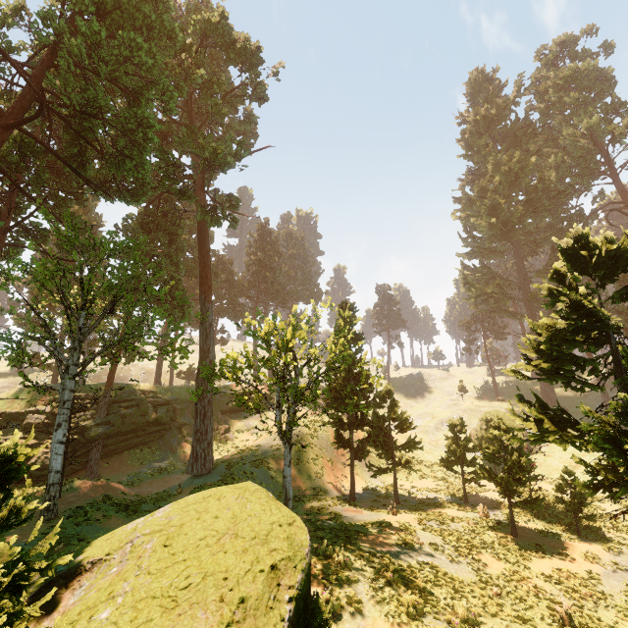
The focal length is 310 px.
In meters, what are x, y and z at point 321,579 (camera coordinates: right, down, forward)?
(0.24, 8.64, 10.23)

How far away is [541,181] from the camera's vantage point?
47906mm

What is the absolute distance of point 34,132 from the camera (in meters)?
26.8

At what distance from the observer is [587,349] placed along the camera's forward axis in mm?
12055

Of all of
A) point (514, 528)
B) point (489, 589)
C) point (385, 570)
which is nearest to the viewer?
point (385, 570)

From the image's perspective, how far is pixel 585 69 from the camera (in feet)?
151

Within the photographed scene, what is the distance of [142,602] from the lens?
14.7 feet

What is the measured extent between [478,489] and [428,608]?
872 inches

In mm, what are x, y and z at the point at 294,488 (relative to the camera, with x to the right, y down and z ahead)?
(-1522, 13850, 24969)

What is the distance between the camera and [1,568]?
374 centimetres

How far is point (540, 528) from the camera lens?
18984 millimetres

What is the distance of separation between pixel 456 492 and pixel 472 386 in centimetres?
4363

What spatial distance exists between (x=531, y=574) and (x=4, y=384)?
70.0 metres

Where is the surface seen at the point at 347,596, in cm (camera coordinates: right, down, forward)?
(104, 866, 964)

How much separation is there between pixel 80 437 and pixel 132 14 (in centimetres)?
3134

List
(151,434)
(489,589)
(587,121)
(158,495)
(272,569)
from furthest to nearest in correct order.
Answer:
(587,121), (151,434), (158,495), (489,589), (272,569)

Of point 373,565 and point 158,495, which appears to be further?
point 158,495

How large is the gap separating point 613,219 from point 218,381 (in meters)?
94.8

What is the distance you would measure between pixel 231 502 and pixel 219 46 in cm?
3125

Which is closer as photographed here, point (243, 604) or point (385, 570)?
point (243, 604)

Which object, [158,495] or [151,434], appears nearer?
[158,495]

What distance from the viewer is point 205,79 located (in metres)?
27.5

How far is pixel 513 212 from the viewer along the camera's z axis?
49438 mm
